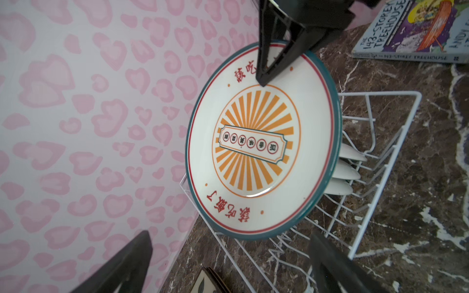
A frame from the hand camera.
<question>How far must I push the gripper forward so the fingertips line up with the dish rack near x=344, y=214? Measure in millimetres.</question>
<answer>Something like 151 millimetres.</answer>
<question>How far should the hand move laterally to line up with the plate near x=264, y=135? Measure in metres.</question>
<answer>It's 0.042 metres right.</answer>
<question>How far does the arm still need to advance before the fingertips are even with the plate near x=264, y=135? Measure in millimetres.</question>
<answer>Something like 103 millimetres.</answer>
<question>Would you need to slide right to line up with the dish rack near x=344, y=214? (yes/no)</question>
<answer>Yes.</answer>
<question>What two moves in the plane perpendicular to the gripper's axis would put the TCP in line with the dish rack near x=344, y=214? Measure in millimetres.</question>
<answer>It's 214 millimetres right and 150 millimetres down in the gripper's frame.</answer>
